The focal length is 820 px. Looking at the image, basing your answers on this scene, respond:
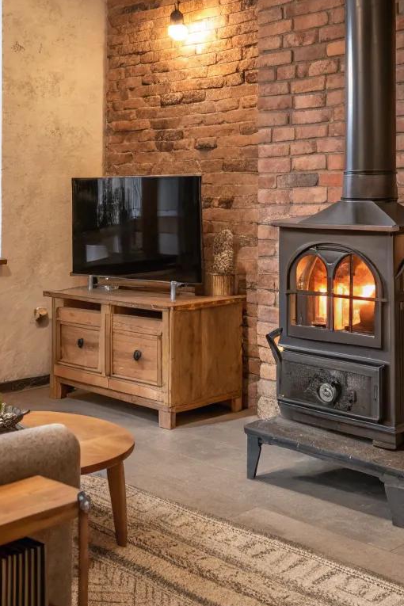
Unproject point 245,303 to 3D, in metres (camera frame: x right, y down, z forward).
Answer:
(0.24, 0.00, 4.59)

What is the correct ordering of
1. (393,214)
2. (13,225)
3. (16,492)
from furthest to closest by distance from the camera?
(13,225) → (393,214) → (16,492)

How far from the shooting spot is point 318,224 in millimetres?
3047

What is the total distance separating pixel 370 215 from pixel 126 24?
9.86 ft

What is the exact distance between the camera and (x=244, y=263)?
461 centimetres

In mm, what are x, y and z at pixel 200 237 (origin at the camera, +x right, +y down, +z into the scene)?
(-10, -356, 4413)

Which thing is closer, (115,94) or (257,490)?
(257,490)

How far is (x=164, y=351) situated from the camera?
4.23m

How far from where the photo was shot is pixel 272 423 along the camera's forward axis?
11.2 ft

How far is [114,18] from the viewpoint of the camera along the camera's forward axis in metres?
5.32

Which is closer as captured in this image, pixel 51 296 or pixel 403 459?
pixel 403 459

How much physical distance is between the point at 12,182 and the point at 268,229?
1834 millimetres

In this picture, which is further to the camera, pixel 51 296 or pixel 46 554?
pixel 51 296

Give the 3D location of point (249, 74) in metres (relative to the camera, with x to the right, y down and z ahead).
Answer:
(0.26, -1.28, 4.49)

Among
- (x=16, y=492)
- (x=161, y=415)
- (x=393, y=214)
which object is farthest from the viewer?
(x=161, y=415)

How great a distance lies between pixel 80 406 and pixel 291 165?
1.86 m

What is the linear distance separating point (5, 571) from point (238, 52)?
3604 mm

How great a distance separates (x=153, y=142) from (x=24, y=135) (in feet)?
2.61

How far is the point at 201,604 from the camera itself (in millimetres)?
2398

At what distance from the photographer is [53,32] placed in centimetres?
510

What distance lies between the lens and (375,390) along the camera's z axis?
295cm

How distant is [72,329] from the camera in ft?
15.8

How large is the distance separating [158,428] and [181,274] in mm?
814
